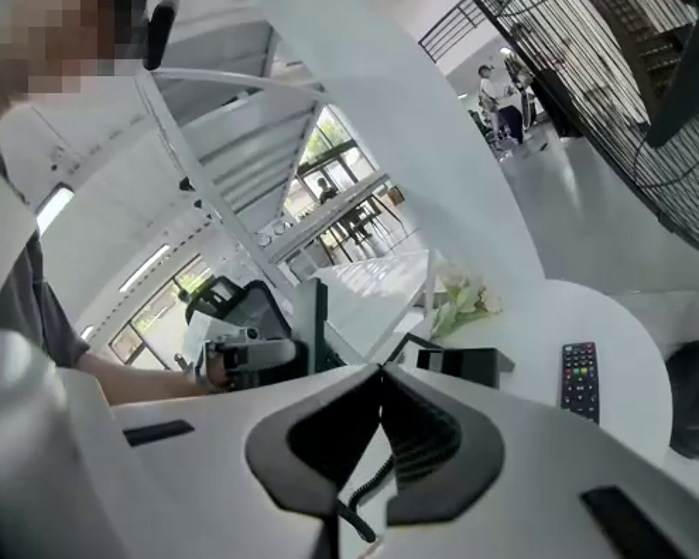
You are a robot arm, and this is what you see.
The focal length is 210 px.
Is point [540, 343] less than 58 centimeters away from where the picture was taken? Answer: Yes
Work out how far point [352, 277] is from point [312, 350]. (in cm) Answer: Roughly 120.3 centimeters
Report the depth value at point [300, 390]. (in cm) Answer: Roughly 8.0 centimeters
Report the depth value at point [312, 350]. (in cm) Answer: Roughly 23.1 centimeters
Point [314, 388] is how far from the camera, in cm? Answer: Roughly 8.1 centimeters
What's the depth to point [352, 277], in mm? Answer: Roughly 1429 millimeters
